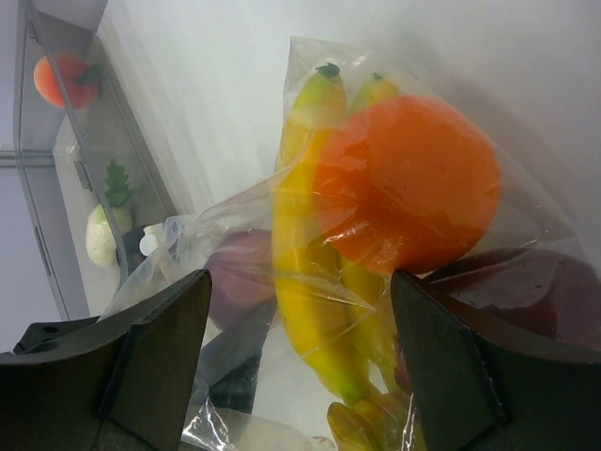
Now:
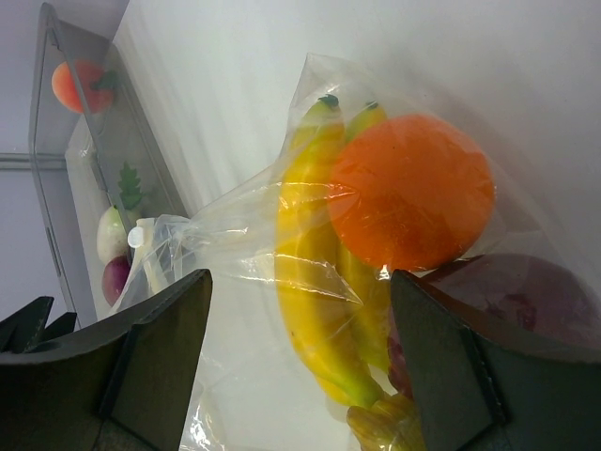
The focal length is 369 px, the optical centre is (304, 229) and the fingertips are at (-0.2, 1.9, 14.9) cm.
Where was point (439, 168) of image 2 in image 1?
[436, 161]
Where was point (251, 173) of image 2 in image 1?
[241, 165]
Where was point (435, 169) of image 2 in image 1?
[432, 162]
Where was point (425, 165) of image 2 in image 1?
[422, 158]
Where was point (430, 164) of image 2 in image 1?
[427, 157]
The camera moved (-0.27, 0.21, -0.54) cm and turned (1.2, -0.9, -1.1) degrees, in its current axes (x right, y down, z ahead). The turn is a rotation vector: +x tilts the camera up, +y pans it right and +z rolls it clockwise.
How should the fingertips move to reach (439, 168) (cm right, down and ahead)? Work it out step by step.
Match in image 1: (436, 161)
Lens distortion: small
Without the rotation = (436, 161) rotated by (-1.2, 0.9, 1.1) degrees = (443, 171)
Disparity in x = 443 − 439 = 4 px, too small to triangulate
Estimated depth ≈ 14.4 cm
Right of the camera = (x − centre x) × depth / focal length = (439 − 304) × 14.4 / 369 = 5.3 cm
Down from the camera = (y − centre y) × depth / focal length = (168 − 229) × 14.4 / 369 = -2.4 cm
From the fingertips = (right, down, depth) − fingertips = (5.3, -2.4, 14.4) − (-0.2, 1.9, 14.9) = (5.5, -4.3, -0.5) cm
Between the fingers? no
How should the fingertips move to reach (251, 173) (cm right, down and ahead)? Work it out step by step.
Match in image 1: (241, 165)
Lens distortion: small
Without the rotation = (241, 165) rotated by (-1.2, 0.9, 1.1) degrees = (248, 172)
Disparity in x = 248 − 251 = -3 px, too small to triangulate
Estimated depth ≈ 34.7 cm
Right of the camera = (x − centre x) × depth / focal length = (251 − 304) × 34.7 / 369 = -5.0 cm
Down from the camera = (y − centre y) × depth / focal length = (173 − 229) × 34.7 / 369 = -5.3 cm
From the fingertips = (right, down, depth) − fingertips = (-5.0, -5.3, 34.7) − (-0.2, 1.9, 14.9) = (-4.8, -7.2, 19.8) cm
Between the fingers? no
